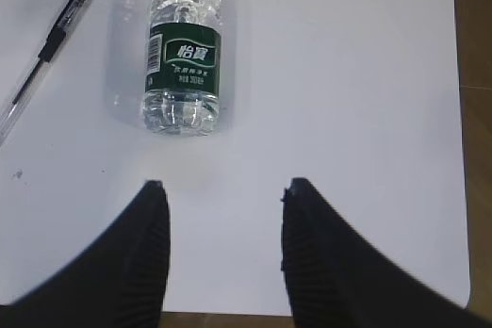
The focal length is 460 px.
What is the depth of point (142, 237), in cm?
8.7
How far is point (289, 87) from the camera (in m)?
0.42
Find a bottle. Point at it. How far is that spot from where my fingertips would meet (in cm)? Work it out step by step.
Where the fingertips would meet: at (224, 193), depth ≈ 12.1 cm
Bottle: at (180, 105), depth ≈ 35.2 cm
Ahead = object depth - fingertip depth = 35.2 - 12.1 = 23.1 cm
Right of the fingertips ≈ -3.6 cm
Down from the fingertips ≈ -1.9 cm
Total distance = √(ahead² + right² + down²) = √(23.1² + (-3.6)² + (-1.9)²) = 23.5 cm
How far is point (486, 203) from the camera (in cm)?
114.7
